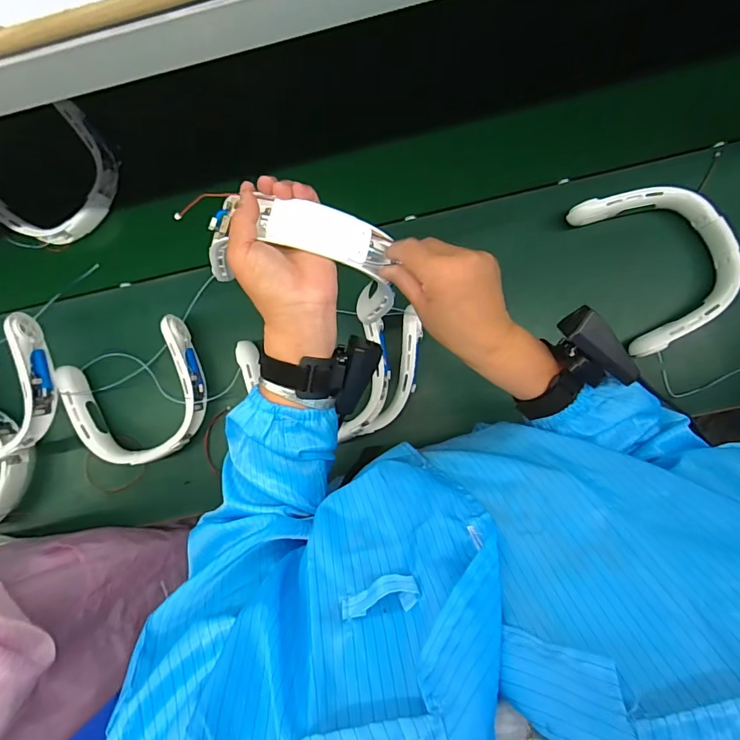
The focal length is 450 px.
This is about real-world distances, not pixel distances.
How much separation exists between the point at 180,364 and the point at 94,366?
185 mm

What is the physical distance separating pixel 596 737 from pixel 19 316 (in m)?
0.856

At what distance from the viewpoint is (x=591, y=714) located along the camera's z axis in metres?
0.175

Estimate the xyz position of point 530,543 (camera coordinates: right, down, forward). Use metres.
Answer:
(0.097, 0.103, 0.268)

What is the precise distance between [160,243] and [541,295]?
2.264 feet

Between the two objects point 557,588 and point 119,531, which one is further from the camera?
point 119,531

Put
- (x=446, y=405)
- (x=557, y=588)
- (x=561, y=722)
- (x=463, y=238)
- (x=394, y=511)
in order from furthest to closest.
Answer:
(x=463, y=238), (x=446, y=405), (x=394, y=511), (x=557, y=588), (x=561, y=722)

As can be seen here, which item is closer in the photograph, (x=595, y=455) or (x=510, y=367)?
(x=595, y=455)

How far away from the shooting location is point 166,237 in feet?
2.671

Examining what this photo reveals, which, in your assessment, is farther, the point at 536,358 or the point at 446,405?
the point at 446,405

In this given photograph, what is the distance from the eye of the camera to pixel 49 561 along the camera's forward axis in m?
0.618

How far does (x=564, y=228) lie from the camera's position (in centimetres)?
72.6

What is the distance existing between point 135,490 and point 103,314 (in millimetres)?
319

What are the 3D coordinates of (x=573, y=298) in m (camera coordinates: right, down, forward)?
(0.356, -0.126, 0.761)

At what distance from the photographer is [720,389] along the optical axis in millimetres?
1215

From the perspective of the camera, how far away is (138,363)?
2.553ft

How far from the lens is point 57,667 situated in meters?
0.587

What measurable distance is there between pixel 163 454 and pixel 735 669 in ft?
2.356

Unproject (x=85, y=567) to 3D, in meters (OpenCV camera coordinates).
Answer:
(-0.386, 0.268, 0.636)

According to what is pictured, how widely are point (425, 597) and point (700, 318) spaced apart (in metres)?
0.662

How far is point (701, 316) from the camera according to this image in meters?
0.662

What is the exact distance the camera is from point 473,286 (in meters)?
0.348

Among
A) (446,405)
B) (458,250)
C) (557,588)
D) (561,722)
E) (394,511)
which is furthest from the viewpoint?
(446,405)
